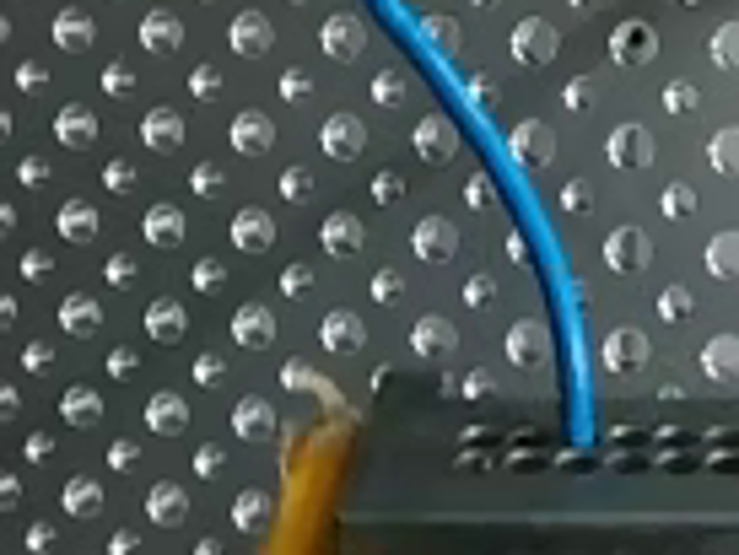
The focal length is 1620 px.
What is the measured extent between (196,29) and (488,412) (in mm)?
229

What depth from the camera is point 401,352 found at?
333mm

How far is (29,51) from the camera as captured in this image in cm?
35.6

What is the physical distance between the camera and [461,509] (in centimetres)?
11.4

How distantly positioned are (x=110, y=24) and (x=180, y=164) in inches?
1.28

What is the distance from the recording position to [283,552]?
0.12m

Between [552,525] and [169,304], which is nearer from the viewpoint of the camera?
[552,525]

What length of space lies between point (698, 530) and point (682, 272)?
20.2 cm

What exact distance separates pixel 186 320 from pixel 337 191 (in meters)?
0.04

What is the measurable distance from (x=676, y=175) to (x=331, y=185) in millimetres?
72

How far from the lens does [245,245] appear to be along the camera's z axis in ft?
1.13

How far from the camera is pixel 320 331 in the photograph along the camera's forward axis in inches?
13.36

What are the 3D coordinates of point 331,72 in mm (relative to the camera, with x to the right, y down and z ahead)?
(-7, -41, 331)

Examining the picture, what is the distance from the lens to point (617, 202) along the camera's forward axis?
0.31 m

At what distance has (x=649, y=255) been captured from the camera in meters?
0.31

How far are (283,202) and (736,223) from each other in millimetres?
94

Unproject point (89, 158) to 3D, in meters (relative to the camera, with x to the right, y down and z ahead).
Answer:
(-0.058, -0.025, 0.354)

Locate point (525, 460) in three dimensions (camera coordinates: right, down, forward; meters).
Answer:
(0.011, 0.014, 0.119)

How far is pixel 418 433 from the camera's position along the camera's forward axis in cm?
12.3
